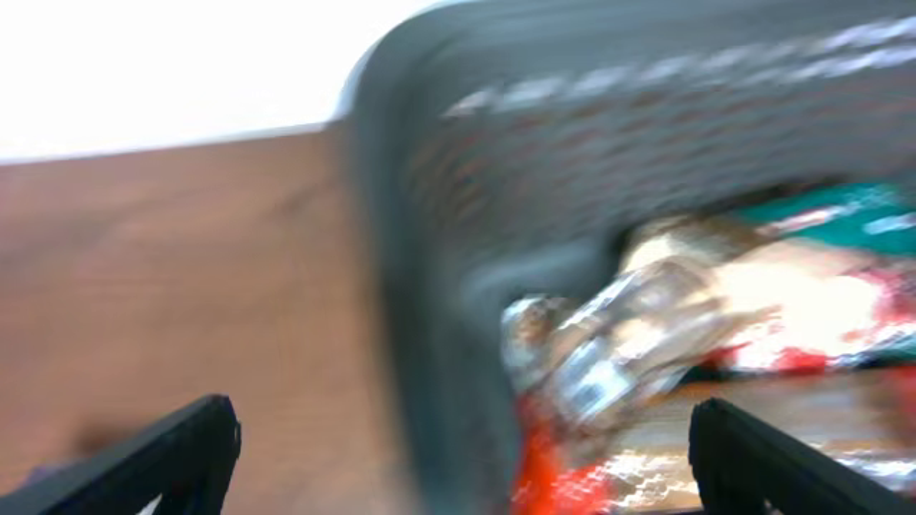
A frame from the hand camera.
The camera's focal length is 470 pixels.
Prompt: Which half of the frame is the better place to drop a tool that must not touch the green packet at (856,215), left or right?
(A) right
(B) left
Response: (B)

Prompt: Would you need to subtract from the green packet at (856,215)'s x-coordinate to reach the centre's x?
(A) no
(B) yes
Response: (B)

